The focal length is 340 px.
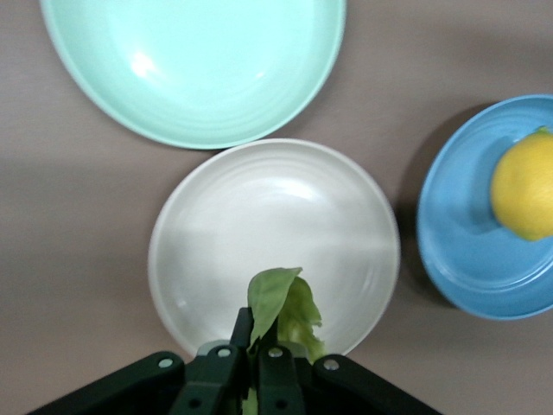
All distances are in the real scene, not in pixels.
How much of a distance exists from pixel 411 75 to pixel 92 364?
0.36 metres

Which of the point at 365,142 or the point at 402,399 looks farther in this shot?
the point at 365,142

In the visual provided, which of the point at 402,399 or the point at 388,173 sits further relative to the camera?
the point at 388,173

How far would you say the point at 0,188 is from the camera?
0.24m

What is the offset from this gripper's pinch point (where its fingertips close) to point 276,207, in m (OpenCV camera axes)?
(0.008, -0.066, 0.108)

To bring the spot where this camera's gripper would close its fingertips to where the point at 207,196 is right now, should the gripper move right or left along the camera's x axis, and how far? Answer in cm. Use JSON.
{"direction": "left", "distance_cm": 4.4}

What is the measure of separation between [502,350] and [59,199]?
0.43 m

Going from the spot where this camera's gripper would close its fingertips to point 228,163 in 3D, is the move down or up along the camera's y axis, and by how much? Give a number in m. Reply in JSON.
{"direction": "up", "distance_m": 0.097}

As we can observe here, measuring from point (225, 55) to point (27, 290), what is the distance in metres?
0.24

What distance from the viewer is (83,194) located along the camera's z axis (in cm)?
25.5

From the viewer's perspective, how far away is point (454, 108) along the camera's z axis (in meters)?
0.28

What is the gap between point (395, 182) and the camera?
289 mm

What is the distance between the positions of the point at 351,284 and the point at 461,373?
0.16 metres

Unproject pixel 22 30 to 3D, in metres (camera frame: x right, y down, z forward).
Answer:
(-0.178, -0.125, 0.231)

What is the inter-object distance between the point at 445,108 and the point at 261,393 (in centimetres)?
27.9

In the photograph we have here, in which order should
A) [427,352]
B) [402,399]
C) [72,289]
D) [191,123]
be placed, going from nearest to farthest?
[402,399] → [191,123] → [72,289] → [427,352]

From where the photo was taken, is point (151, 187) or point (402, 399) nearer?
point (402, 399)

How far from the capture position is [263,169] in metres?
0.26

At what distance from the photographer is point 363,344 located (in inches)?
12.29

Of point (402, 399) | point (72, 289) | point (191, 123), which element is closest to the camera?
point (402, 399)

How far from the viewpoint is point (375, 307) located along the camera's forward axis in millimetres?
278

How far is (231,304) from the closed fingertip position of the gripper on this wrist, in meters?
0.12

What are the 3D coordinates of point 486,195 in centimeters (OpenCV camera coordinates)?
(18.2, -1.4, 29.2)

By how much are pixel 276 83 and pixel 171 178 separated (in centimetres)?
10.9

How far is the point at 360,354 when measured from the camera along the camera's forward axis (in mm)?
313

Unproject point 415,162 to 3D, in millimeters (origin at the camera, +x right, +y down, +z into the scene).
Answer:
(117, -42, 288)

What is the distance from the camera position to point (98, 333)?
274 millimetres
